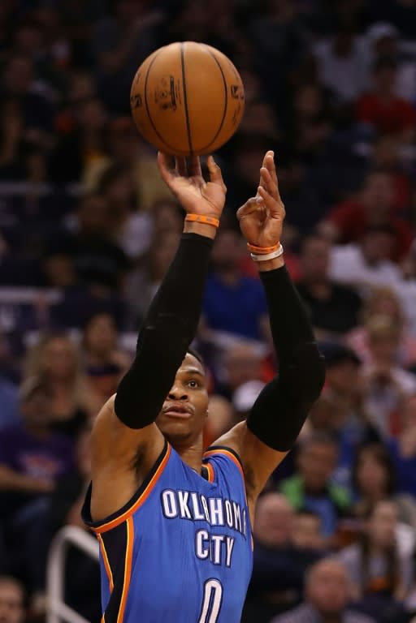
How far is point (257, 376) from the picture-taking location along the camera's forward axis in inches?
683

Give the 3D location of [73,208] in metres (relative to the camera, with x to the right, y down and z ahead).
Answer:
(-1.15, -0.88, 22.47)

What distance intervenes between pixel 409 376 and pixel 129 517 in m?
11.6

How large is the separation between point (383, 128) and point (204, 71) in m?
18.5

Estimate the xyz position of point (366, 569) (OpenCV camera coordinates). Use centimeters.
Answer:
(90, 146, 1490)

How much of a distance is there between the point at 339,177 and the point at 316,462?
9.08m

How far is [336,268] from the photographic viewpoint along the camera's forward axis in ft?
69.3

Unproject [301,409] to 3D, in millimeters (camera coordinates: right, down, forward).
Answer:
(283, 297, 7973)

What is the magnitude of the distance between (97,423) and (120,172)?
13875 mm

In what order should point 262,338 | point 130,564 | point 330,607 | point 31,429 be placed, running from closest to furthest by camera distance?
point 130,564
point 330,607
point 31,429
point 262,338

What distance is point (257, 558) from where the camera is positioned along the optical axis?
559 inches

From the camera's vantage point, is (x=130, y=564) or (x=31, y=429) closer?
(x=130, y=564)

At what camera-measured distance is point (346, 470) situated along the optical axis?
16.6m

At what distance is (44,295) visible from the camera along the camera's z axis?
18.7 metres

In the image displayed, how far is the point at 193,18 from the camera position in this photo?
25.7 metres

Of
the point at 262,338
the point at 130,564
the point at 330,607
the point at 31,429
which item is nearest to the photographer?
the point at 130,564

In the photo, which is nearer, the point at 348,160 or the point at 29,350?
the point at 29,350

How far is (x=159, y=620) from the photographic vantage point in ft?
23.4

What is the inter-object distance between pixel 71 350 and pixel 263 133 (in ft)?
26.1

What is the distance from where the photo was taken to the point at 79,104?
23.4m

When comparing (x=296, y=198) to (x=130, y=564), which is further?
(x=296, y=198)

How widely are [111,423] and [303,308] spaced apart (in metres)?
1.05

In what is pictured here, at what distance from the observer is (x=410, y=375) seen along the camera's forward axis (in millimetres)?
18828
